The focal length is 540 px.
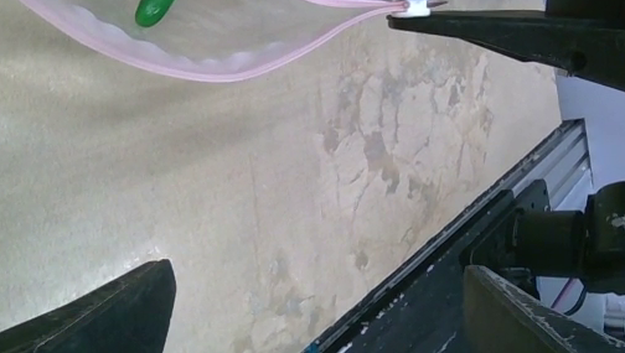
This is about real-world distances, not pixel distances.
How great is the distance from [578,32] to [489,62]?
0.332 metres

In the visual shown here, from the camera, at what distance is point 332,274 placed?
1.067 ft

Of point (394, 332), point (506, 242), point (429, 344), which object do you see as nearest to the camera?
point (394, 332)

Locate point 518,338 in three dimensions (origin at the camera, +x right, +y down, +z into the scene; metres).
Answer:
(0.039, 0.030, 0.097)

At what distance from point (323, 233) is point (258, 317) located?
0.067m

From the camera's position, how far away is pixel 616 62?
7.25 inches

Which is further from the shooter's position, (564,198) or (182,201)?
(564,198)

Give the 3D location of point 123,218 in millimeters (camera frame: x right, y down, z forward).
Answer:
(-79, 18, 229)

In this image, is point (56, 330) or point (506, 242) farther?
point (506, 242)

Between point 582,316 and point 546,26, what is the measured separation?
1.891ft

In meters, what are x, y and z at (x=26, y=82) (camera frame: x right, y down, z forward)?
(-0.106, -0.035, 0.204)

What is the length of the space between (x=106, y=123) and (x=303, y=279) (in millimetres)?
140

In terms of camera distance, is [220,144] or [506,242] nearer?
[220,144]

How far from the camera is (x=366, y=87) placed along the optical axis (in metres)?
0.361

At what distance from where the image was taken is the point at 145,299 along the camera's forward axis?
0.129m

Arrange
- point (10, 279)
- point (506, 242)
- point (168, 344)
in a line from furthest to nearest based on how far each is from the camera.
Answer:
point (506, 242) > point (168, 344) > point (10, 279)

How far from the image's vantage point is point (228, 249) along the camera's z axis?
26.9cm

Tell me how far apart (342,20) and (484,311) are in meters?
0.131

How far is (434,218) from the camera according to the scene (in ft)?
1.373

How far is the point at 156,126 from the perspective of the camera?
0.243 meters

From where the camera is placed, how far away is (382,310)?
1.173 ft

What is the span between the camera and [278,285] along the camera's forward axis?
29.2 centimetres

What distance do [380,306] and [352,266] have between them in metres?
0.039
